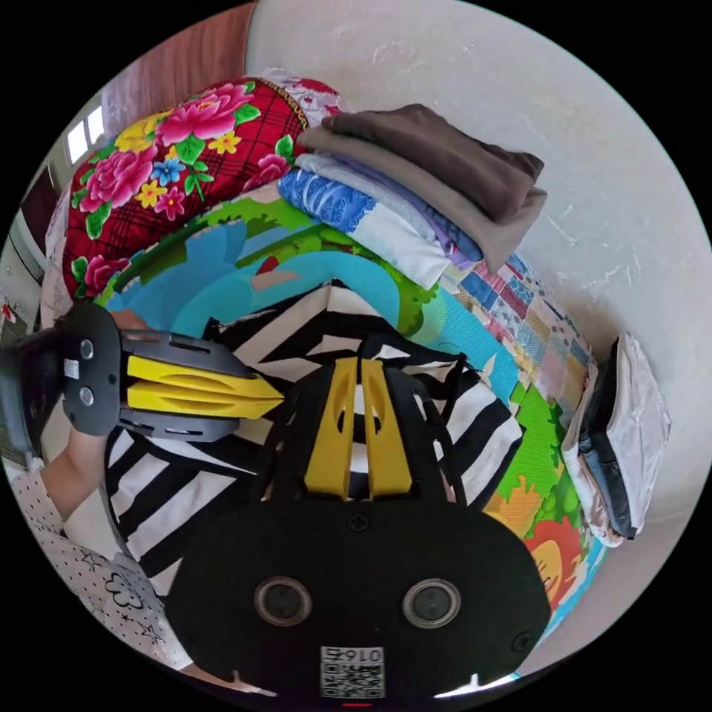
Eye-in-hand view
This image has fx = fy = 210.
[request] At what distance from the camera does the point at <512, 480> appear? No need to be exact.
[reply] 239 mm
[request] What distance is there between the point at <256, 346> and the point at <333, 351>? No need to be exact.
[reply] 102 mm
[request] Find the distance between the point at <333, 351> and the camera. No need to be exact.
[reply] 261 mm
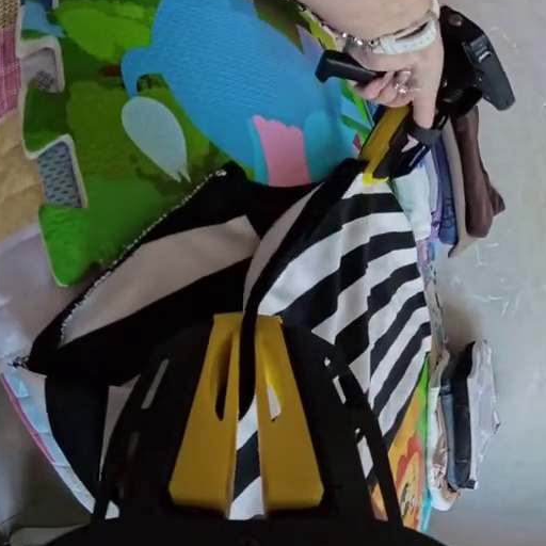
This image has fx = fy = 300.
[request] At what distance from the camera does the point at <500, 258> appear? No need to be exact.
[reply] 845 mm
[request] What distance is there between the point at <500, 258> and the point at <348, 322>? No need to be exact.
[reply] 863 mm
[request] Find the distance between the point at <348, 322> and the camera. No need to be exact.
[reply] 318 mm
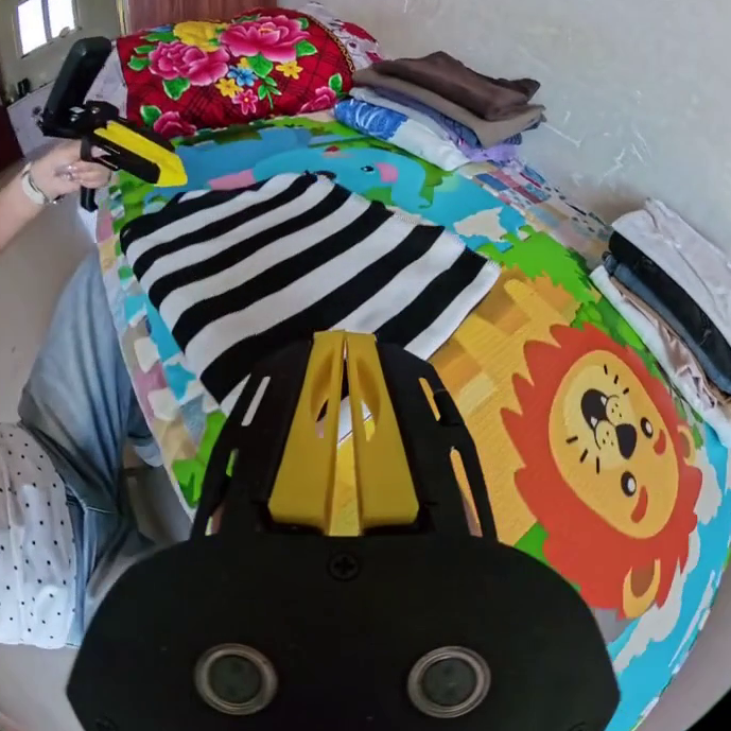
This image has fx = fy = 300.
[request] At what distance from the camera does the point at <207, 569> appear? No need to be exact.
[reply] 44 mm
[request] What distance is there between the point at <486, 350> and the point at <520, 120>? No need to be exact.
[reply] 642 mm
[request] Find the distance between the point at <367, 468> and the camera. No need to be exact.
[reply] 72 mm
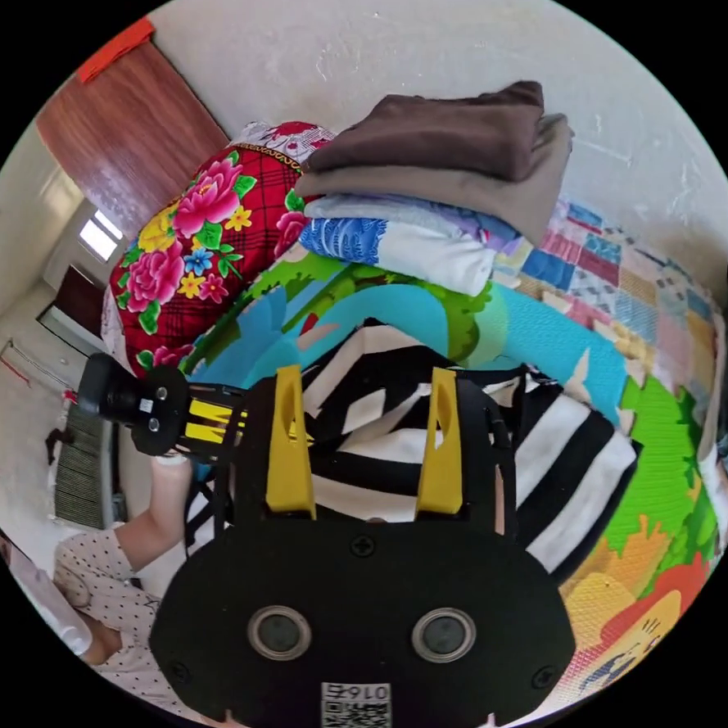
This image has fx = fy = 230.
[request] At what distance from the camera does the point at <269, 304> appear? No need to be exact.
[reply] 473 mm
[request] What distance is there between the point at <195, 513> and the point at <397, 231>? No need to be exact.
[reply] 571 mm
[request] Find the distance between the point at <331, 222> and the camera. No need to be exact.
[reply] 399 mm
